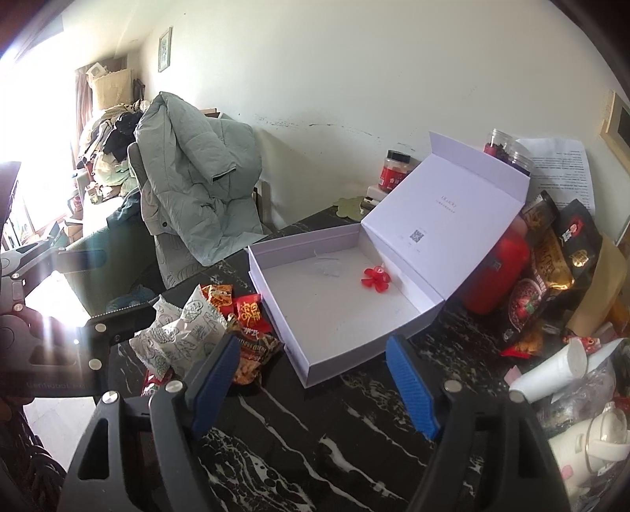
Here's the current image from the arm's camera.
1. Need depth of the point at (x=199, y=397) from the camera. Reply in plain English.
0.07 m or so.
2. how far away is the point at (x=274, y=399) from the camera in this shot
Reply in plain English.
The camera is 0.25 m from the point at (x=274, y=399).
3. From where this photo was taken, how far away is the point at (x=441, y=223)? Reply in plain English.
It's roughly 0.36 m from the lens.
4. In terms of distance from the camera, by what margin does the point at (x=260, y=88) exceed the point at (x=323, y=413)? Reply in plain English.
My estimate is 0.49 m.
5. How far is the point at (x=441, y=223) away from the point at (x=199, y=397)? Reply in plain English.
About 0.40 m.
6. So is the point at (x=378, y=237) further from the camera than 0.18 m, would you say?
yes
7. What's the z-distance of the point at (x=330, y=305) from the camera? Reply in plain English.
Depth: 0.37 m.
